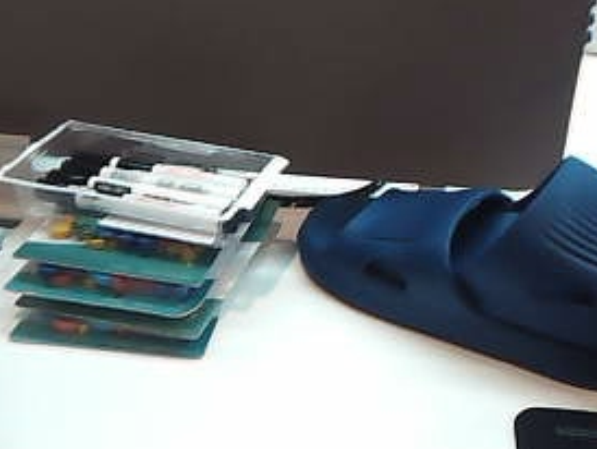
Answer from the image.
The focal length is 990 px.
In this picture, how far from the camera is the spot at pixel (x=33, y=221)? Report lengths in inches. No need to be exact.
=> About 31 in
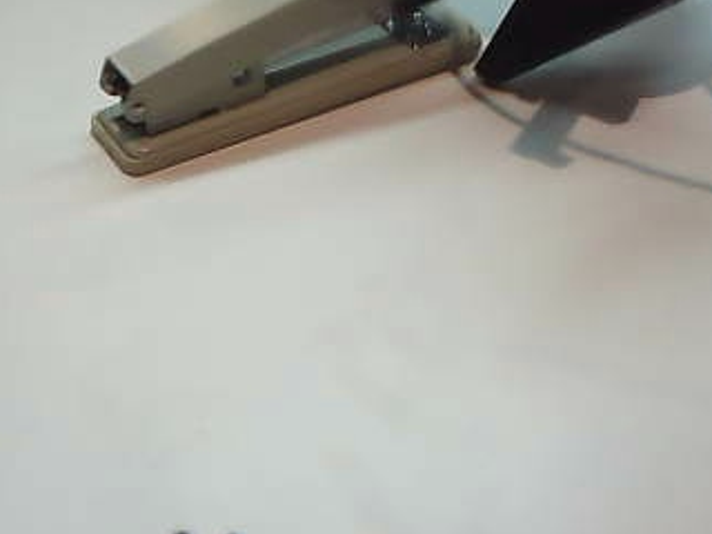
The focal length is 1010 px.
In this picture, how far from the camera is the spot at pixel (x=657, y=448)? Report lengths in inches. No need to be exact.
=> About 11 in
